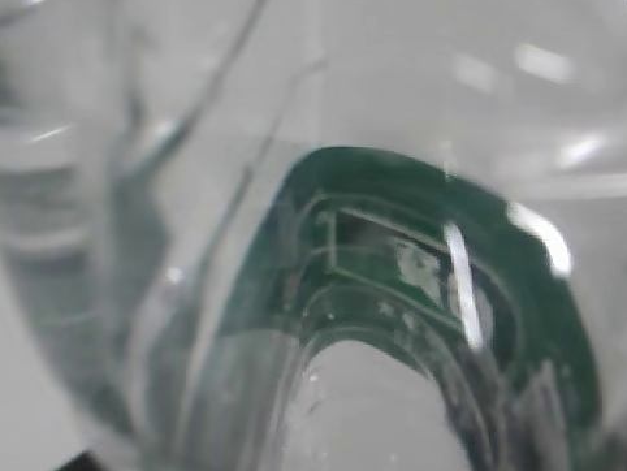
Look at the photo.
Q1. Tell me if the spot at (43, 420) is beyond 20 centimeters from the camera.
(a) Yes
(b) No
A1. (a)

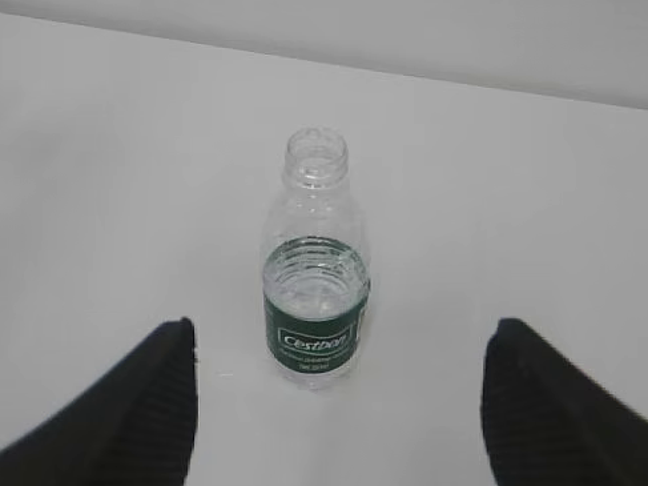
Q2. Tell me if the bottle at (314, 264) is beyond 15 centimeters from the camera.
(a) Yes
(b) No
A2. (a)

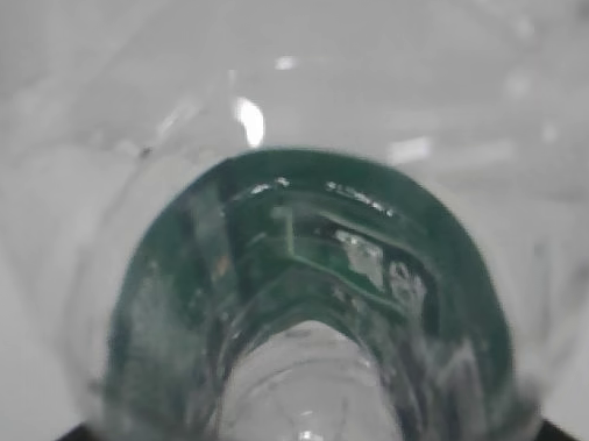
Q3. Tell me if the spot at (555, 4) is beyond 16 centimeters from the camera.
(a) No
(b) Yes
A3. (b)

